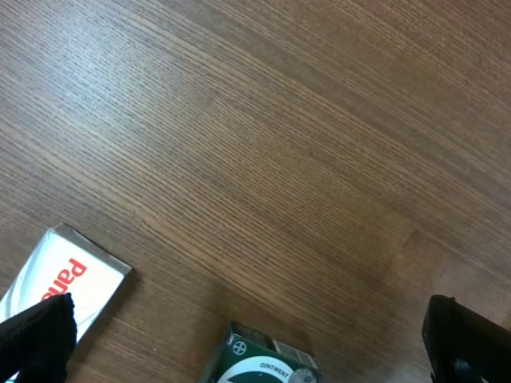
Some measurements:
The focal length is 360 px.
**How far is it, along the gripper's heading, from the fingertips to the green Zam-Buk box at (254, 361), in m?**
0.074 m more.

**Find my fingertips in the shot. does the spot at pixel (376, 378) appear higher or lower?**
The spot at pixel (376, 378) is lower in the shot.

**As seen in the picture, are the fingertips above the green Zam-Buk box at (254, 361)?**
Yes.

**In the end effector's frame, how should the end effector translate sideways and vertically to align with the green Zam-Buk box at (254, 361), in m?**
Shift 0.002 m right and 0.114 m down.

